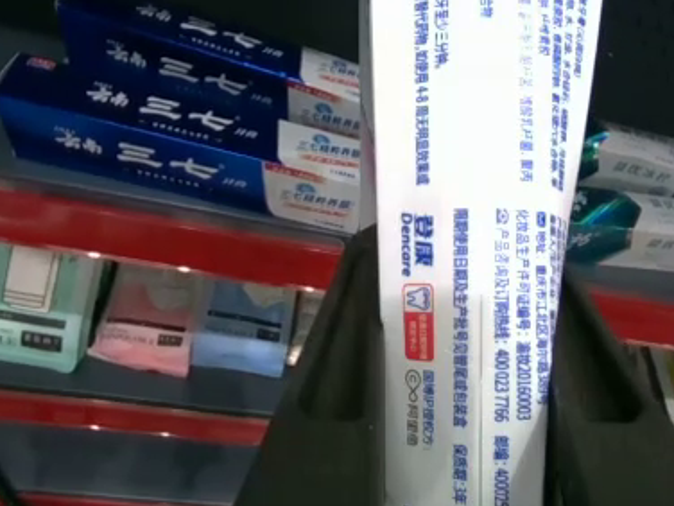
<question>What depth would a depth sensor at the camera report for the spot at pixel x=88, y=85?
A. 1169mm B. 376mm C. 213mm D. 663mm</question>
<answer>B</answer>
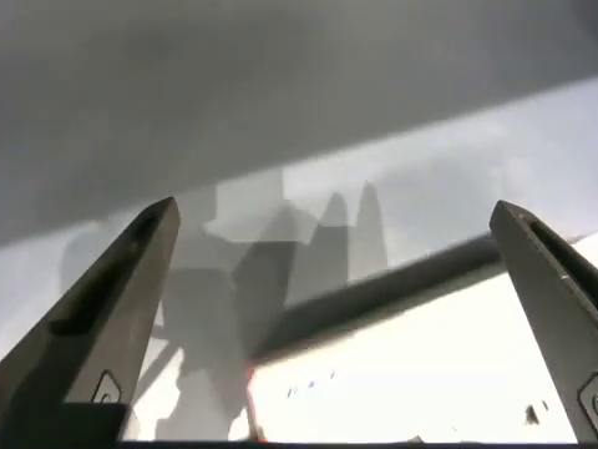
<question>What depth would a depth sensor at the camera report for the spot at pixel x=172, y=313?
A. 214mm B. 108mm C. 55mm</question>
<answer>A</answer>
